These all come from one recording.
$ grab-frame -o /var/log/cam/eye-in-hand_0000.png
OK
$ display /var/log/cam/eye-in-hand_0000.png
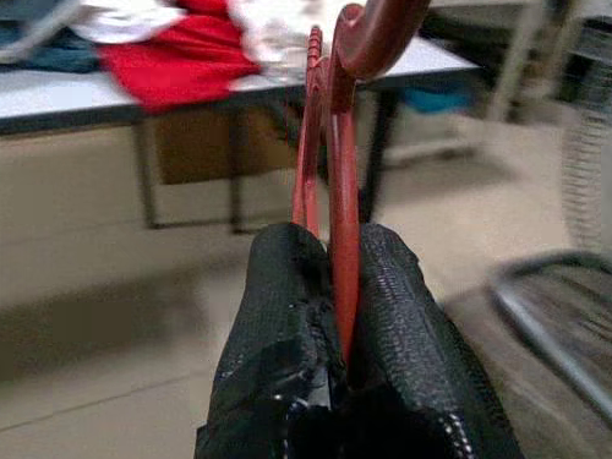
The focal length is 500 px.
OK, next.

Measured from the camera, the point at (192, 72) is 0.435 m away.
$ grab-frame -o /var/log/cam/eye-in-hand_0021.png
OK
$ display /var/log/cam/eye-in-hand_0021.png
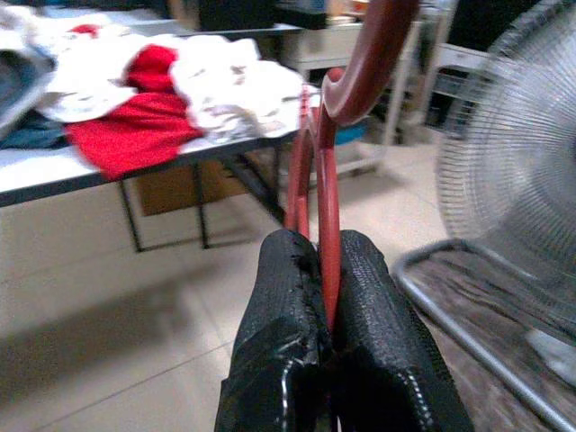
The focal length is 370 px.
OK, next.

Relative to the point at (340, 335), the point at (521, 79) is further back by 0.408 m.
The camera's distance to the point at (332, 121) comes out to 0.075 m.
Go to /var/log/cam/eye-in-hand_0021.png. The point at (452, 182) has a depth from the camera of 0.569 m.
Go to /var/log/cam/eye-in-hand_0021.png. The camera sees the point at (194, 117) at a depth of 0.422 m.
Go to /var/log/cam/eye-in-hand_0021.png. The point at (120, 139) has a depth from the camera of 0.411 m.
